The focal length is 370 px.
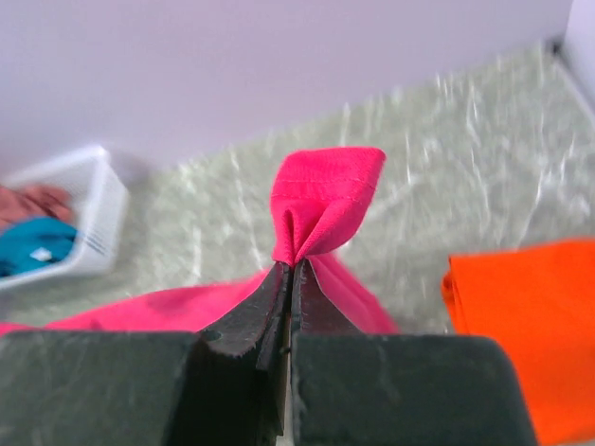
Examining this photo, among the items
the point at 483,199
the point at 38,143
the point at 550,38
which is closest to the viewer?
the point at 483,199

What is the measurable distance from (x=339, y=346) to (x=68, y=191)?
94.9cm

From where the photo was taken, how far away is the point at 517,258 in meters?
0.432

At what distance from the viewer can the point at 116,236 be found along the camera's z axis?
2.431 ft

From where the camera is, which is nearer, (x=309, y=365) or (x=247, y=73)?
(x=309, y=365)

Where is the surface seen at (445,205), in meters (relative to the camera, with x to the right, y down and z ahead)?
(0.211, -0.026, 0.524)

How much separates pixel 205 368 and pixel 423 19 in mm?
636

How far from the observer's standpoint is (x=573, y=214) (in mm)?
454

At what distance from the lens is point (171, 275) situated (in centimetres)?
66.0

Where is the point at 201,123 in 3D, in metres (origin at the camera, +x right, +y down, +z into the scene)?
(-0.181, -0.187, 0.703)

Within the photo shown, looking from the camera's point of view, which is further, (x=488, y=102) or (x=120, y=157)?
(x=120, y=157)

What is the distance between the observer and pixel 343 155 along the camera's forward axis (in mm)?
163

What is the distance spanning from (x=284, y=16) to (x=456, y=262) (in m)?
0.417

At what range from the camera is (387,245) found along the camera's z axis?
531 mm

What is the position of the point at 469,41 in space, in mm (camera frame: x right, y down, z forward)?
(276, -292, 583)

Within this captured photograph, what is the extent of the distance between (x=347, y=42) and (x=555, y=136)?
33.4 centimetres

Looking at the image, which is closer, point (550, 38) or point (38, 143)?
point (550, 38)

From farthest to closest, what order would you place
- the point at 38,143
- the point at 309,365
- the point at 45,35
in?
the point at 38,143, the point at 45,35, the point at 309,365

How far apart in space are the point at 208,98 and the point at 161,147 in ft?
0.547

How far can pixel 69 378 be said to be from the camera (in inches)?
1.26

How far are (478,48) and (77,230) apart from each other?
812mm

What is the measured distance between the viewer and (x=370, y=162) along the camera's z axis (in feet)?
0.519

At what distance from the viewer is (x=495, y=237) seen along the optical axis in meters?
0.477
